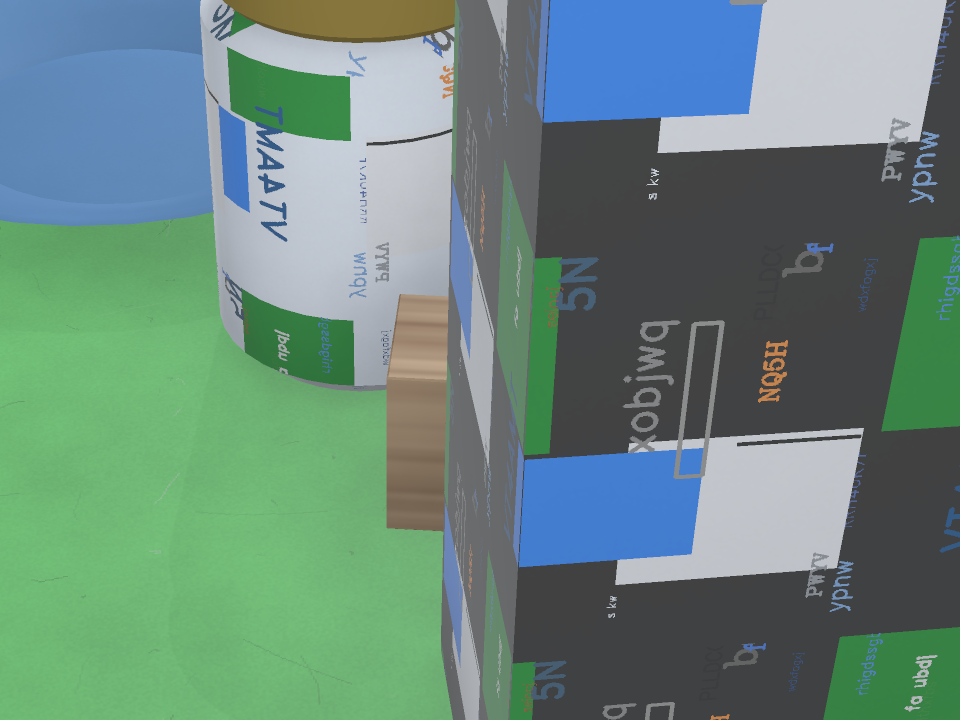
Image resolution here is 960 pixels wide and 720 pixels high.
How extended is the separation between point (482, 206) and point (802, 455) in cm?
5.6

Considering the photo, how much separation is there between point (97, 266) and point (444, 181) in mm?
113

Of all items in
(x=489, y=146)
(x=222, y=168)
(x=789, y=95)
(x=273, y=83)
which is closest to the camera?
(x=789, y=95)

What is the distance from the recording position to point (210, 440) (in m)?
0.392

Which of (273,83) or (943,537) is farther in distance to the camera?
(273,83)

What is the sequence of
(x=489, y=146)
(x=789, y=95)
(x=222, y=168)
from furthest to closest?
(x=222, y=168) > (x=489, y=146) > (x=789, y=95)

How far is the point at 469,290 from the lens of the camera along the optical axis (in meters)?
0.268

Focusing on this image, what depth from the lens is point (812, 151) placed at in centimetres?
20.4

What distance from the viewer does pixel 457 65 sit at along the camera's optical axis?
0.874 feet

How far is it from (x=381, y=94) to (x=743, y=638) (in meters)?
0.153

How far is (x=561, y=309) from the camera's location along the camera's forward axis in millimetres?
212

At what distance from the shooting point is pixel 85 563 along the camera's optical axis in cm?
36.0

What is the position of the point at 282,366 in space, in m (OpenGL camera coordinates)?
(-0.044, -0.001, -0.402)

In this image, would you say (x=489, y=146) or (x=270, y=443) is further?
(x=270, y=443)

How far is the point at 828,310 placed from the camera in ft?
0.715

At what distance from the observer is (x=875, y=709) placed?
0.262 meters

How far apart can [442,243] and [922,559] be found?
16.4 centimetres

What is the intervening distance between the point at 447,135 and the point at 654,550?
0.505 feet

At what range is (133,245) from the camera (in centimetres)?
45.5

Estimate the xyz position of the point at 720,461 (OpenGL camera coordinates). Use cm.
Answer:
(3.1, -1.3, -23.0)

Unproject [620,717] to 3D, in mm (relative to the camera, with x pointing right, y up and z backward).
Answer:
(20, -50, -255)

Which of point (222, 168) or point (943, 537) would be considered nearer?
point (943, 537)

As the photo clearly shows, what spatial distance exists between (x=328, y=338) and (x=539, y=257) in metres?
0.190
